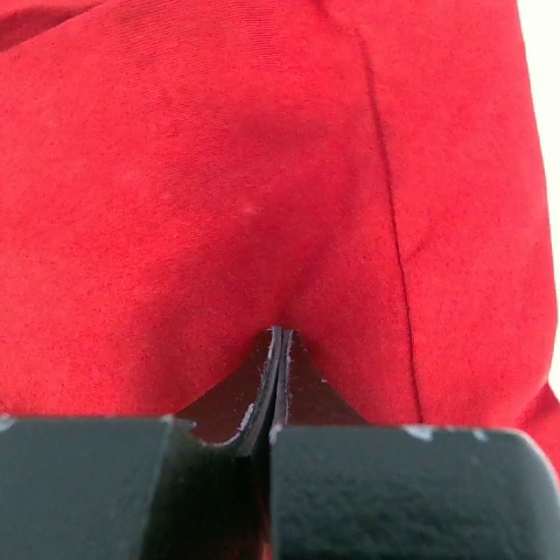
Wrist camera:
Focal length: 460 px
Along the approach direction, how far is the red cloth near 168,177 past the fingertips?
2.9 centimeters.
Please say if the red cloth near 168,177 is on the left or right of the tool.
Left.
